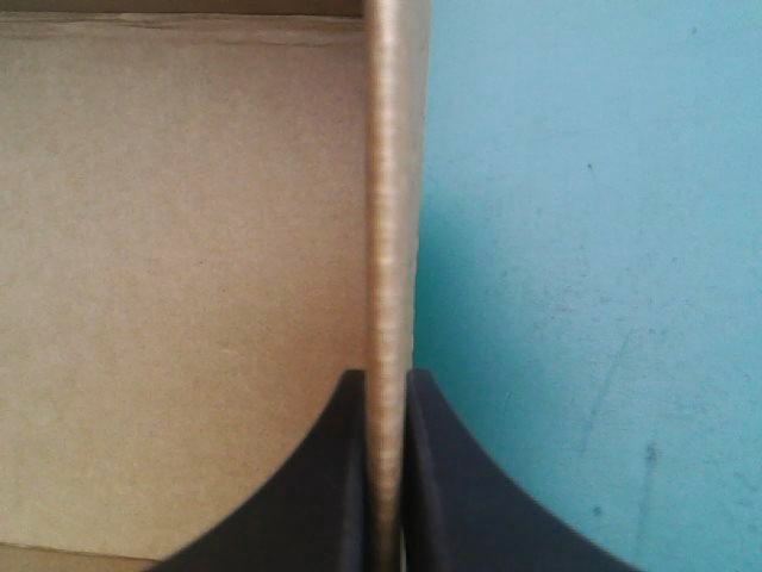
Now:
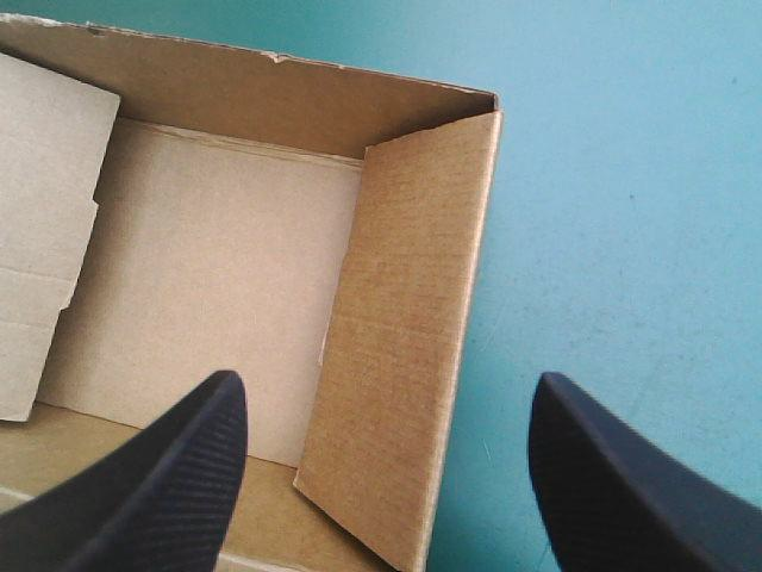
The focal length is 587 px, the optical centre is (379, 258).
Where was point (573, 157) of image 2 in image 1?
[526, 130]
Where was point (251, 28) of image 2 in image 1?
hidden
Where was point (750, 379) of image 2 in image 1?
[727, 349]
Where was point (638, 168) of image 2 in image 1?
[595, 135]
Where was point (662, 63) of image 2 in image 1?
[615, 20]
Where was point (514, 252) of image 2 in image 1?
[471, 234]
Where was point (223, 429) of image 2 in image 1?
on the gripper
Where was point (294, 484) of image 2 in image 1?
hidden
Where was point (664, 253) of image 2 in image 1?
[628, 222]
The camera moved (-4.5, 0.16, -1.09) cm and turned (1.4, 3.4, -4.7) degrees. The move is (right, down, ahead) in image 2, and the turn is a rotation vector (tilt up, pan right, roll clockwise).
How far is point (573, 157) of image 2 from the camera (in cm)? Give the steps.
In image 1: (526, 130)
Lens distortion: small
Corrected for the turn = (526, 130) rotated by (-1.4, -3.4, 4.7) degrees = (498, 157)
Parallax in x = 498 - 573 = -75 px
Pixels from centre = 498 - 379 = 119 px
Depth = (focal length * move right - pixels from centre * move ahead) / parallax = (587 * (-4.5) - 119 * (-1.09)) / (-75) = (-2641.5 - (-129.71)) / (-75) = -2511.79 / (-75) = 33.5 cm
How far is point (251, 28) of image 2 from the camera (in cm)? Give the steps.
In image 1: hidden, so can't triangulate
Depth by eye: about 36.9 cm
